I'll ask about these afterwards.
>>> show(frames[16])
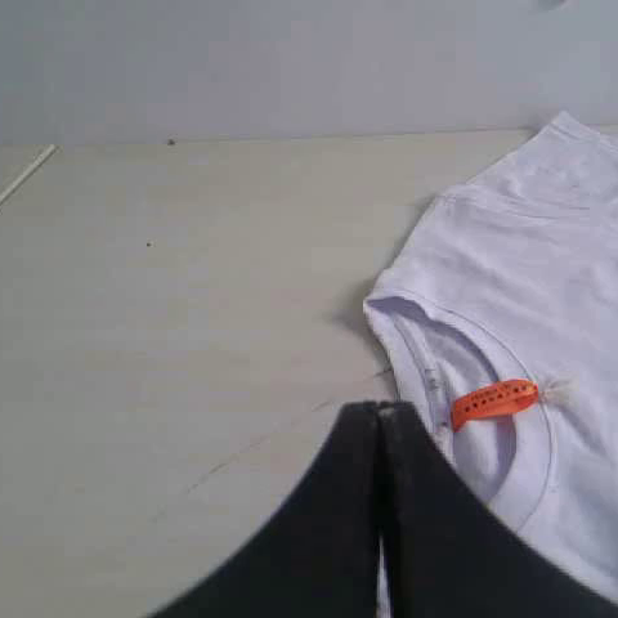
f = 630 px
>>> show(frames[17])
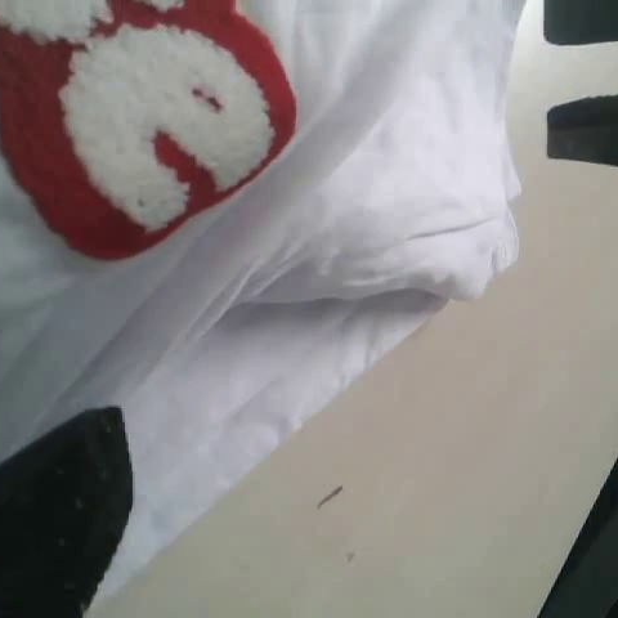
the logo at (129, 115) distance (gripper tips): 8.6 cm
